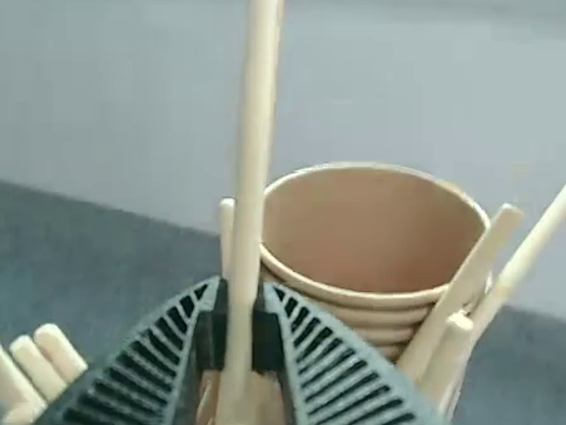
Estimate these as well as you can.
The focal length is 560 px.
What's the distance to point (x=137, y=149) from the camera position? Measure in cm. ~55.1 centimeters
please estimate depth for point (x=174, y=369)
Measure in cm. ~9.8 centimeters
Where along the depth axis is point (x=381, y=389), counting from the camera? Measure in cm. ~9.3 centimeters
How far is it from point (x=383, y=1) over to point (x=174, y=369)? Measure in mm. ~351 millimeters
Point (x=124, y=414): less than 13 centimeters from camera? Yes
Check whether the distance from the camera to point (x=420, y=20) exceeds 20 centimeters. Yes
